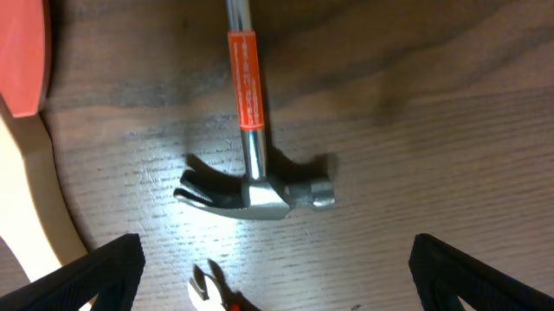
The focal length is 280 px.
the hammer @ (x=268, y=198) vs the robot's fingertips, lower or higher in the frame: higher
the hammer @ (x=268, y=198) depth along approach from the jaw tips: 1.1 in
